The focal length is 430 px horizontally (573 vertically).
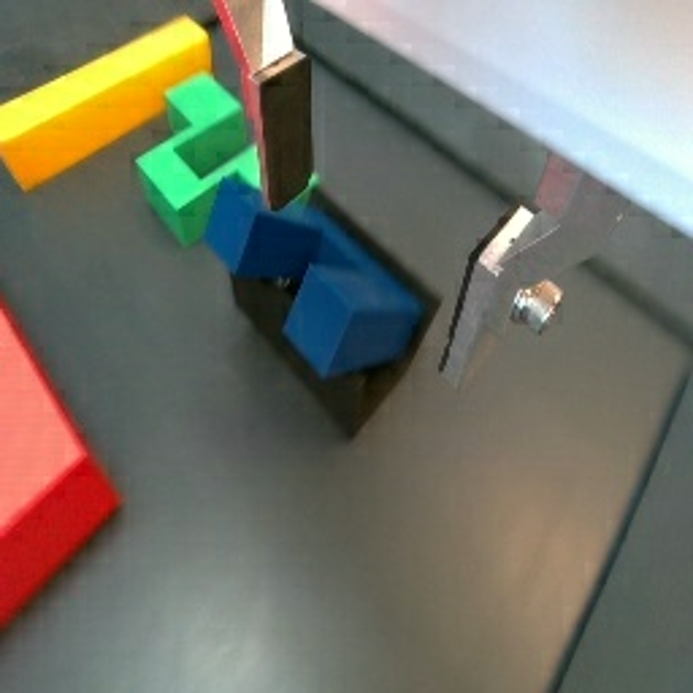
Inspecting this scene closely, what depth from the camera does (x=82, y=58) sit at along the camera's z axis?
422mm

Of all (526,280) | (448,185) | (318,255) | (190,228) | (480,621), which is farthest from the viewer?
(448,185)

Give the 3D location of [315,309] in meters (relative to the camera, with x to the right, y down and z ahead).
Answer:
(-0.011, -0.015, 0.208)

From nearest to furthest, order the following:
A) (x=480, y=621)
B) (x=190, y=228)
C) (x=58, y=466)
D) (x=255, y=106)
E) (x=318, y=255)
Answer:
(x=255, y=106)
(x=58, y=466)
(x=480, y=621)
(x=318, y=255)
(x=190, y=228)

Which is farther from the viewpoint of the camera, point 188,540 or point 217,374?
point 217,374

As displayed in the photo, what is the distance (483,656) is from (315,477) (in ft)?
0.381

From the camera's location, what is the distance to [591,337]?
32.0 cm

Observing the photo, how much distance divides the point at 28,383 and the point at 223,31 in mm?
404

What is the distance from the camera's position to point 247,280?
277mm

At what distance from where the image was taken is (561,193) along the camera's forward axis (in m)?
0.092

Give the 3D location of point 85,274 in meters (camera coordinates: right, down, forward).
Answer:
(-0.193, -0.043, 0.321)

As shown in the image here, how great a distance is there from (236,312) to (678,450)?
0.986 feet

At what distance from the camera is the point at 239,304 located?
309 mm

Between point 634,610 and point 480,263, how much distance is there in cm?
20.0

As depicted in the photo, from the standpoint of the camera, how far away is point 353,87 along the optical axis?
1.485 ft

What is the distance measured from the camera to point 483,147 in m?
0.388

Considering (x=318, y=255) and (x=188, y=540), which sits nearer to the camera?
(x=188, y=540)

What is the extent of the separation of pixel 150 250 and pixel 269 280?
0.430ft

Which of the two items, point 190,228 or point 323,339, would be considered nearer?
point 323,339

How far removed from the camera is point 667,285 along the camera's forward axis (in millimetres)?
326

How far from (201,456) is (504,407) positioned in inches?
7.91

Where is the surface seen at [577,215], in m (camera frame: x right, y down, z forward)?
(0.052, -0.022, 0.091)

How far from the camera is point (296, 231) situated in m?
0.259
